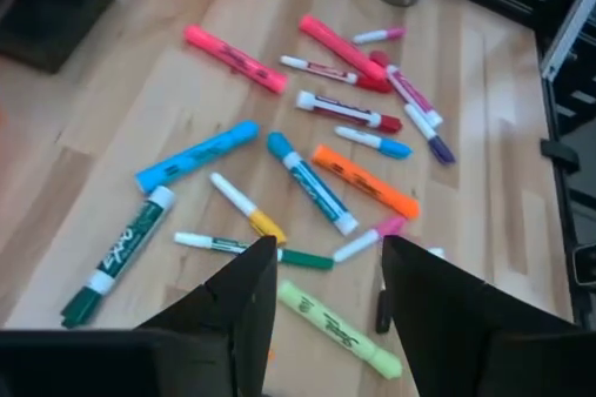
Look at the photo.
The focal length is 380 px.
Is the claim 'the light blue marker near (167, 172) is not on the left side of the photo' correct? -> No
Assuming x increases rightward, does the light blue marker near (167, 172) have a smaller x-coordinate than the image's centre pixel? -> Yes
